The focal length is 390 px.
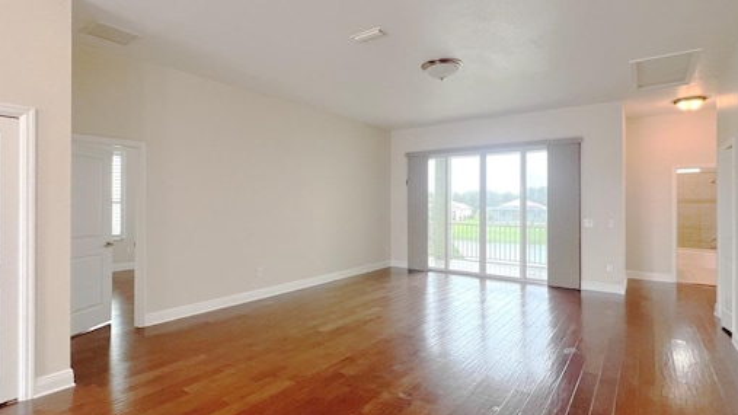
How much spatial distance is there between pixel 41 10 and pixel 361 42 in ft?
7.80

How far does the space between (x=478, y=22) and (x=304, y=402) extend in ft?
10.3

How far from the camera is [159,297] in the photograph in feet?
14.1

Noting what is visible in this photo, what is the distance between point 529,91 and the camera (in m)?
5.08

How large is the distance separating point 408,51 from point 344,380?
299cm

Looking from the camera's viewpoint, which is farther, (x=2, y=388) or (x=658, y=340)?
(x=658, y=340)

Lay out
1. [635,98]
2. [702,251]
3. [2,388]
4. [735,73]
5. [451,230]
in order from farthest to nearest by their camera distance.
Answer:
[702,251] → [451,230] → [635,98] → [735,73] → [2,388]

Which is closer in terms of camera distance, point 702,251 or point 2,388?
point 2,388

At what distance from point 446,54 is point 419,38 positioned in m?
0.49

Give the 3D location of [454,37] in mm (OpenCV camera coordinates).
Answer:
(765, -1515, 3425)

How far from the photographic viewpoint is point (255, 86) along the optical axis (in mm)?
4963

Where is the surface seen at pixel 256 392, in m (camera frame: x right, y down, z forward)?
(-0.79, 1.30, 2.74)

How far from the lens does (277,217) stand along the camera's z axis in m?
5.64

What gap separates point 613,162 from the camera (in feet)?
18.6

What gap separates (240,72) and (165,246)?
215cm

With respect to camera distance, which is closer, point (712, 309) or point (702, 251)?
point (712, 309)

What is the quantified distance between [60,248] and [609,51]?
498cm

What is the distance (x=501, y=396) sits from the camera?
2663mm

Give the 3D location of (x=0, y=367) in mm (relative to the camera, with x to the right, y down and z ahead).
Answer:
(-2416, 1051, 2566)

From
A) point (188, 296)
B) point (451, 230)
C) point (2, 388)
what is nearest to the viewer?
point (2, 388)

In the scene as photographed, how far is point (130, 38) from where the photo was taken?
3.52 metres

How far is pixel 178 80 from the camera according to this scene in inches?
175

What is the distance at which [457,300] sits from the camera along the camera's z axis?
17.4 feet
